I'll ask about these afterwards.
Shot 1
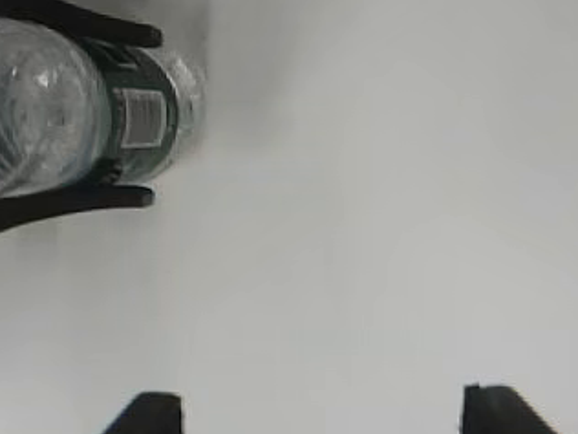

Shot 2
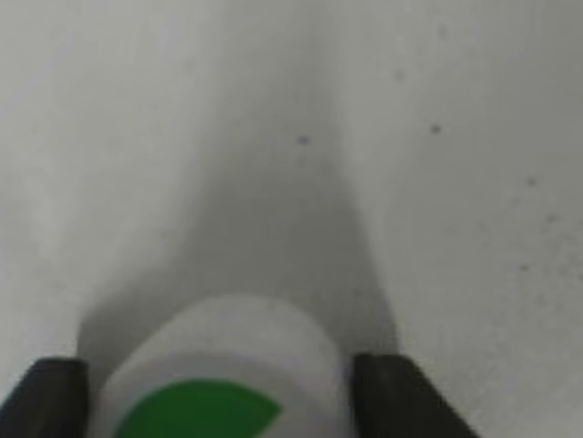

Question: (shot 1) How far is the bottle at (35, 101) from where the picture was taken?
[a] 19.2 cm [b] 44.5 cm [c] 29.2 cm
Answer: c

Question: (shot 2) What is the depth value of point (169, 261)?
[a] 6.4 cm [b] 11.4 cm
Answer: b

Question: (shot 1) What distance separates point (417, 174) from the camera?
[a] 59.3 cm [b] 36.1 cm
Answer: b

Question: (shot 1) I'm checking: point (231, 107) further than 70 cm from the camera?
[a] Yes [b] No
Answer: b

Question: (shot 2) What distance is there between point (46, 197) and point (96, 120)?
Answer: 1.1 cm.

